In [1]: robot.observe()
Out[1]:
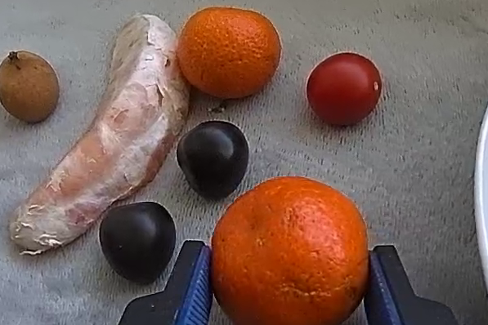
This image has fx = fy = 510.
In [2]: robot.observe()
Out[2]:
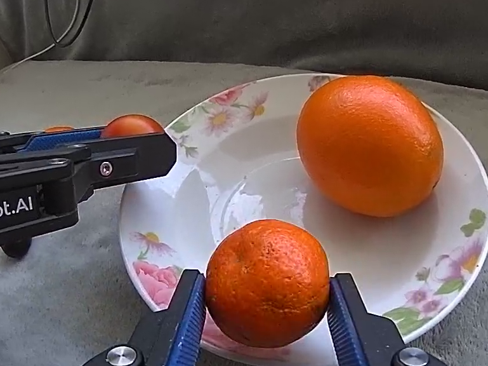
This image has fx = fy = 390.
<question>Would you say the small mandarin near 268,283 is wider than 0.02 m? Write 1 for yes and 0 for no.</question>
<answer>1</answer>
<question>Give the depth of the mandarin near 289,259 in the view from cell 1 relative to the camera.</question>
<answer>Looks like 0.105 m.</answer>
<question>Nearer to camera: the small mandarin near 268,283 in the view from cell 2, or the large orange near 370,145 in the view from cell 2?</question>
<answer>The small mandarin, by the look of it.</answer>
